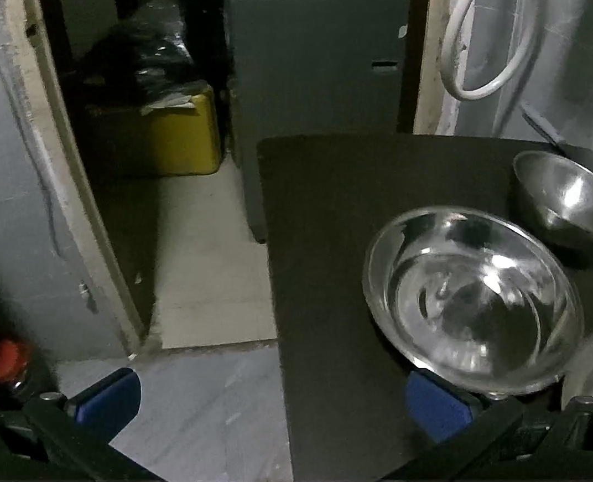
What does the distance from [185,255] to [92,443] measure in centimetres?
134.1

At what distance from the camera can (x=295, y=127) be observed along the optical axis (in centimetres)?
113.2

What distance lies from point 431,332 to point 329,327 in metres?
0.070

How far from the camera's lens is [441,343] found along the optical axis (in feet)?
0.843

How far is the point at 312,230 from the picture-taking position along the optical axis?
339 millimetres

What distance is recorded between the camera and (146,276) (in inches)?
50.61

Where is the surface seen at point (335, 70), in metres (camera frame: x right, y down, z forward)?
(0.107, -0.454, 1.032)

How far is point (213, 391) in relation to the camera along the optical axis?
1.006 m

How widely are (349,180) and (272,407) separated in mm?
760

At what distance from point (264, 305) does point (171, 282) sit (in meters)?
0.317

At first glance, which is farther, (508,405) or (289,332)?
(289,332)

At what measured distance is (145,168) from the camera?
64.21 inches

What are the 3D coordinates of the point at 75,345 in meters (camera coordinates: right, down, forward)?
(-0.617, 0.285, 1.010)

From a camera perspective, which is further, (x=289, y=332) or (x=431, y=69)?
(x=431, y=69)

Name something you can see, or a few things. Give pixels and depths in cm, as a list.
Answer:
- yellow box [163,140]: 155.7 cm
- steel plate [474,297]: 28.5 cm

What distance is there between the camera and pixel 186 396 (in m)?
0.995

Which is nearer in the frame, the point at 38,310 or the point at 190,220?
the point at 38,310

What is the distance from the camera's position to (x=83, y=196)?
75.4 centimetres
